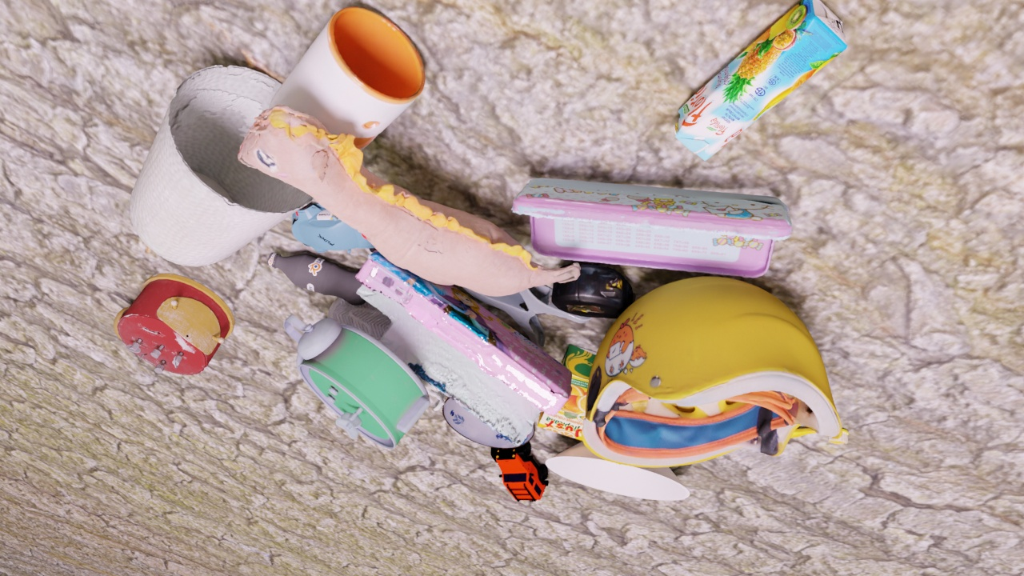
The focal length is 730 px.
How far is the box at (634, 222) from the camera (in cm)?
61.2
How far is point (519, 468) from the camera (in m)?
0.950
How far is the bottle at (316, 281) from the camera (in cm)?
78.1
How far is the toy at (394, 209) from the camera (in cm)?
58.5
